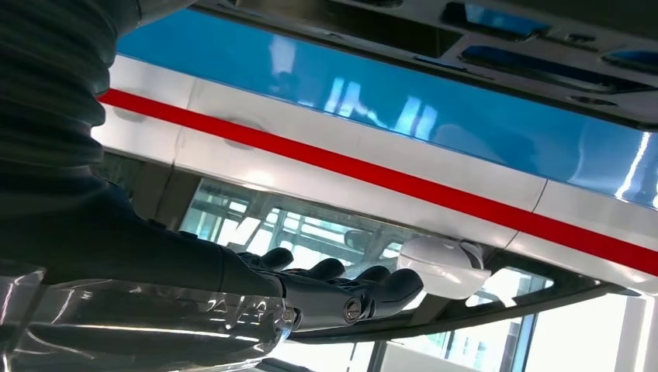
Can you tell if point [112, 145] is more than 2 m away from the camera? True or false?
false
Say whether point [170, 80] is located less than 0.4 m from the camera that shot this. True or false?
false
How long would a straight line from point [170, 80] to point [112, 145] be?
approximately 0.24 m
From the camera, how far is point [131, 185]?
approximately 0.92 m
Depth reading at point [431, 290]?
approximately 0.83 m
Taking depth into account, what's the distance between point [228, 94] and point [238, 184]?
approximately 0.24 m
